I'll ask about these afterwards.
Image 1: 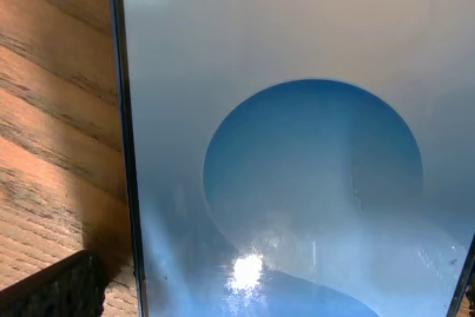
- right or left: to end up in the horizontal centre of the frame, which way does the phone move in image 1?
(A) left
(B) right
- (A)
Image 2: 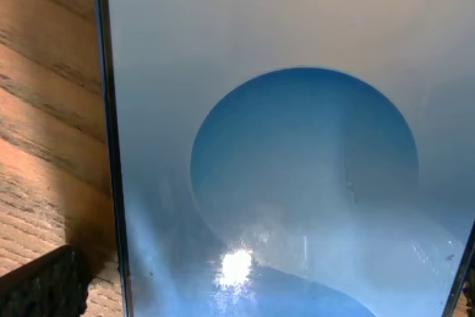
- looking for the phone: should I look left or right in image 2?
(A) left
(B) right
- (B)
